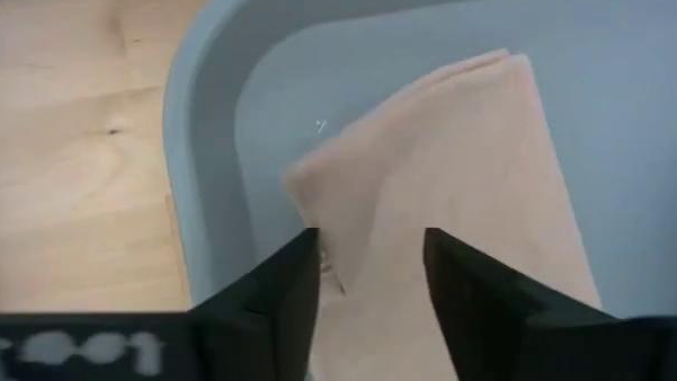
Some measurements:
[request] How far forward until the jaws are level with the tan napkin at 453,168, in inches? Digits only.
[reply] 1.8
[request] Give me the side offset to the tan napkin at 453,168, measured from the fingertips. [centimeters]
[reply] right 3.5
